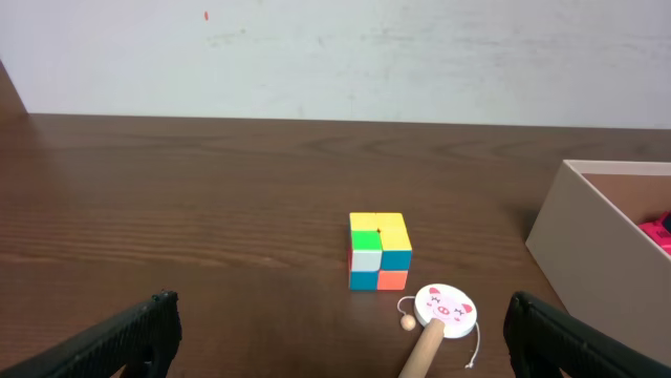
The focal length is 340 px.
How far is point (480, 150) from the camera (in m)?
0.54
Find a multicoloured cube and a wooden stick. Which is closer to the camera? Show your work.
Multicoloured cube: pixel (381, 250), depth ≈ 27.9 cm
Wooden stick: pixel (420, 358), depth ≈ 24.2 cm
Compare the depths: 24.2 < 27.9
Closer to the camera: wooden stick
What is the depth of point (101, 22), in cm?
53.1
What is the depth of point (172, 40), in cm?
54.5
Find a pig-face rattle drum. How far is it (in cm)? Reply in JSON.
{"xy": [446, 311], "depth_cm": 27.7}
